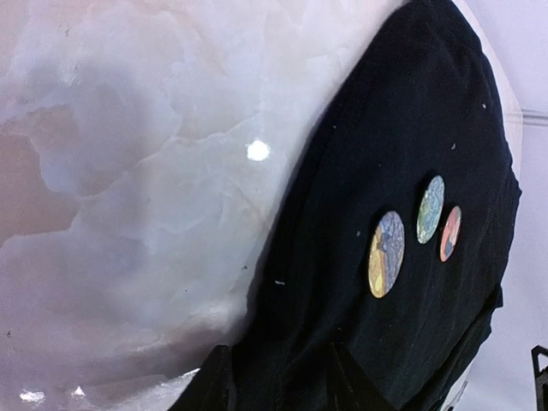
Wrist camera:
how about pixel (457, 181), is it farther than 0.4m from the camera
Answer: no
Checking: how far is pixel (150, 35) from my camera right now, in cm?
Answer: 6.5
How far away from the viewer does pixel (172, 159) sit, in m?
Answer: 0.075
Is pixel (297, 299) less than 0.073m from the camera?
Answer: no
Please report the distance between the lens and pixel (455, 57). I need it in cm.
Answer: 13.6
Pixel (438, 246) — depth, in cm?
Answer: 18.6
